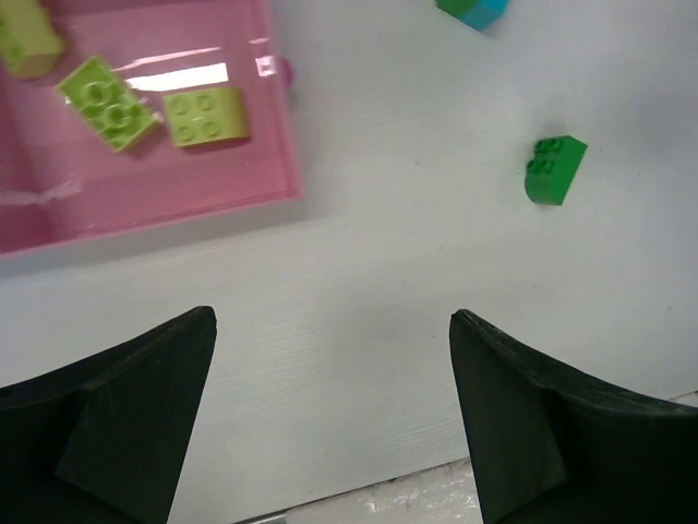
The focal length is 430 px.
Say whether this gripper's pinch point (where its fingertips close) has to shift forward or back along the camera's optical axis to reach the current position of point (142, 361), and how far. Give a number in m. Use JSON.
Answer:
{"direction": "back", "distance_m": 0.052}

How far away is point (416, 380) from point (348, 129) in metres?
0.21

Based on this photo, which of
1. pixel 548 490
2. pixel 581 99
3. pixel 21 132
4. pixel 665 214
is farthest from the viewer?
pixel 665 214

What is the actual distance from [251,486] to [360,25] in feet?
1.18

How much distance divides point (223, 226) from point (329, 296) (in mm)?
94

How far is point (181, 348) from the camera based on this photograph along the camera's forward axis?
12.0cm

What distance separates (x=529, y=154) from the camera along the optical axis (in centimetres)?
33.3

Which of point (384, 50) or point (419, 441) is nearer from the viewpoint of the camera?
point (384, 50)

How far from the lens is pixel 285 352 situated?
329 mm

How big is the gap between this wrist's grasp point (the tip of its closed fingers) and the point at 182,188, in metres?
0.19

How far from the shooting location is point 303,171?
305 millimetres

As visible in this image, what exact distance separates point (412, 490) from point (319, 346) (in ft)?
0.53

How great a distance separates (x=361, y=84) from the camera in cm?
30.1

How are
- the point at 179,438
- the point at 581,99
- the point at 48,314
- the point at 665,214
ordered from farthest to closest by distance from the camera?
the point at 665,214, the point at 581,99, the point at 48,314, the point at 179,438

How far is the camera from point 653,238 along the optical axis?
368mm

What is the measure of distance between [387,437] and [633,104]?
33.8cm

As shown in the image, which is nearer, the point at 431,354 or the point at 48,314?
the point at 48,314

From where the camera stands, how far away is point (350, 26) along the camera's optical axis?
0.957 feet

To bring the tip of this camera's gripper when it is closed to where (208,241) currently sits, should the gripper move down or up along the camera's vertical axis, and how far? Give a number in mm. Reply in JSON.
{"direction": "up", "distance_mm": 36}

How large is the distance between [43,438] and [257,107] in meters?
0.26

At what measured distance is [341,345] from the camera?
336 mm

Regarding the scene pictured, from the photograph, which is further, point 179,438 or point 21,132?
point 21,132

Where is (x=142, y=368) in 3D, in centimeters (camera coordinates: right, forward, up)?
(-4.7, 9.8, -2.3)

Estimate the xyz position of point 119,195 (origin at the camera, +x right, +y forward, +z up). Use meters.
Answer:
(-0.150, 0.283, 0.049)

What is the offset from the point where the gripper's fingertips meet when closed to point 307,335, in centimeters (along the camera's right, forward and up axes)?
(-2.3, 18.0, -3.5)

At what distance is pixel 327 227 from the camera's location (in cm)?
31.6

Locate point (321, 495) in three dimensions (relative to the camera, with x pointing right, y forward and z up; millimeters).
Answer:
(-20, 359, -192)
